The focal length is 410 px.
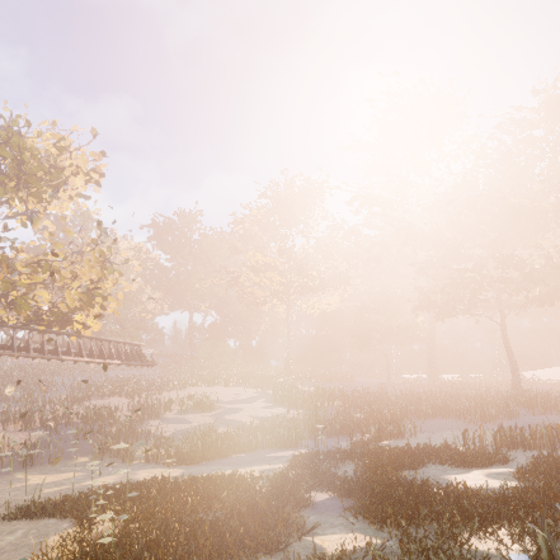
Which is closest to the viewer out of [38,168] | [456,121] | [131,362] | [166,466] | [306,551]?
[306,551]

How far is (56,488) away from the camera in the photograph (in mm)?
17525

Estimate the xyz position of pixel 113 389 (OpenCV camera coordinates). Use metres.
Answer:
(-17.28, 11.53, 44.14)

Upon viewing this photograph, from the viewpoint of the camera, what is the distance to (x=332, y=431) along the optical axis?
92.8 ft

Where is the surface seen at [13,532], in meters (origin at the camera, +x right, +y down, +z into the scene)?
(-7.27, 6.97, 11.72)

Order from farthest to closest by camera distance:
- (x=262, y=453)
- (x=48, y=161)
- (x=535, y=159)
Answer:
1. (x=535, y=159)
2. (x=48, y=161)
3. (x=262, y=453)

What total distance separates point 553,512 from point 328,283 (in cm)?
4263

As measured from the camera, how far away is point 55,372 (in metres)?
57.1

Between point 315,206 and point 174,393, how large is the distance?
2799 cm

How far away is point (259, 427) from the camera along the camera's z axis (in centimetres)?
3076

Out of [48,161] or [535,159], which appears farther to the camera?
[535,159]

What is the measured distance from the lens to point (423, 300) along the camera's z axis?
1898 inches

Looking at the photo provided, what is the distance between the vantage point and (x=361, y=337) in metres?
53.1

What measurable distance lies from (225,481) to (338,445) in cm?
1045

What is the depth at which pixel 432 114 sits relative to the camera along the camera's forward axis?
54.1 metres

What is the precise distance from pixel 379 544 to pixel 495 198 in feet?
132

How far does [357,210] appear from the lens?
4670cm

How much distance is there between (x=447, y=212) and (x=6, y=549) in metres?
43.6

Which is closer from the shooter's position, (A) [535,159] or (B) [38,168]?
(B) [38,168]

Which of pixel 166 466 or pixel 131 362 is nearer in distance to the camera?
pixel 166 466

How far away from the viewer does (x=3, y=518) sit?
12.7 metres

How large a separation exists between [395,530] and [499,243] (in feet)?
120

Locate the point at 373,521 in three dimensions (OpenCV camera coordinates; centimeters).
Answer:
(216, 546, 901)
